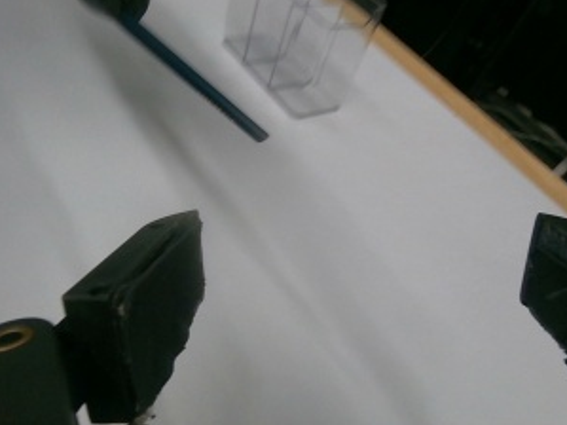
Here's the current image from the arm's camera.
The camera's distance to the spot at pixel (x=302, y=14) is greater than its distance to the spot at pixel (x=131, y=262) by 0.24 metres.
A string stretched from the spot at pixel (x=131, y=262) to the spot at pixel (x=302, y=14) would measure 0.29 metres.
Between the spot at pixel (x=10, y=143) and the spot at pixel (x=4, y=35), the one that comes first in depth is the spot at pixel (x=10, y=143).
